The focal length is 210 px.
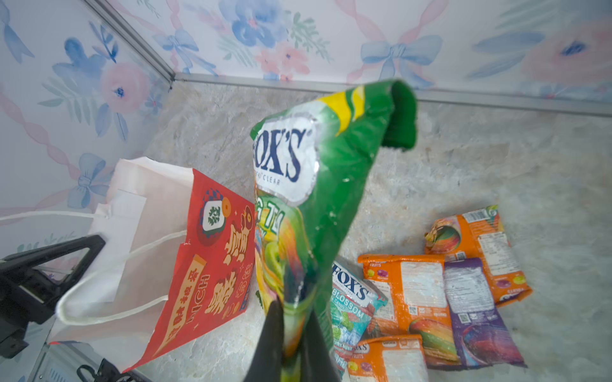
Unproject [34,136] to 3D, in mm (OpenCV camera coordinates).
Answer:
(-567, -116, 477)

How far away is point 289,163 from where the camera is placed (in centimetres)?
8.3

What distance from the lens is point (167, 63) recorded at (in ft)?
2.267

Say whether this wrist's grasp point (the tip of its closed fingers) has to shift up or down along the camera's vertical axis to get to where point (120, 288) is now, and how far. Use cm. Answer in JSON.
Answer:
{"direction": "down", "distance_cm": 7.0}

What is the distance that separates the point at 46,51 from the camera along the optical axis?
47.2 cm

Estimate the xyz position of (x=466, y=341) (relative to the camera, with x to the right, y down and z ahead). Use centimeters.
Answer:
(26.1, 20.7, 31.6)

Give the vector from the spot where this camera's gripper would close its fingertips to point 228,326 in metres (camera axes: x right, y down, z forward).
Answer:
(-0.129, 0.220, 0.363)

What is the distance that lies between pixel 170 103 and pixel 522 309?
920 mm

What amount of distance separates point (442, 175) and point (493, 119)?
14.3 centimetres

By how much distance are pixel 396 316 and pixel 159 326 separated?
0.347m

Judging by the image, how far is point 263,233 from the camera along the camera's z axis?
101 mm

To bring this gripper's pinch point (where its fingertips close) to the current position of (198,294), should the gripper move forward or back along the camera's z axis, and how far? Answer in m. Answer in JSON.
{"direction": "forward", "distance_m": 0.174}

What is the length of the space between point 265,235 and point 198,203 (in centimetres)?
17.4

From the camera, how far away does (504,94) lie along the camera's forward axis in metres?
0.437

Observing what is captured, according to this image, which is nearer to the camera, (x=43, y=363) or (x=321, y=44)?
(x=321, y=44)

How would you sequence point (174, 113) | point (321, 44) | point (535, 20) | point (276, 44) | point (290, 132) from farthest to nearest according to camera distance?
point (174, 113)
point (276, 44)
point (321, 44)
point (535, 20)
point (290, 132)

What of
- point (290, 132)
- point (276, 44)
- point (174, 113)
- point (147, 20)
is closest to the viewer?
point (290, 132)

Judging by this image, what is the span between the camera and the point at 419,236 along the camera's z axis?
0.404m

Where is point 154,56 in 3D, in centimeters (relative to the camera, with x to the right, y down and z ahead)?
(-41.5, -38.9, 66.2)

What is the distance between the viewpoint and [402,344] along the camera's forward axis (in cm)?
33.7

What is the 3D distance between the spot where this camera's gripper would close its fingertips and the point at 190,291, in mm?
204

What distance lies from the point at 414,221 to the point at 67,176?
0.819 metres

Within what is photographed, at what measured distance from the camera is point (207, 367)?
17.52 inches

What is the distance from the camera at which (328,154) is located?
67mm

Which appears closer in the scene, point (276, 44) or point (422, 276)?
point (422, 276)

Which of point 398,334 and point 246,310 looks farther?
point 246,310

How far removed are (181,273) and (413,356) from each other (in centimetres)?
35.6
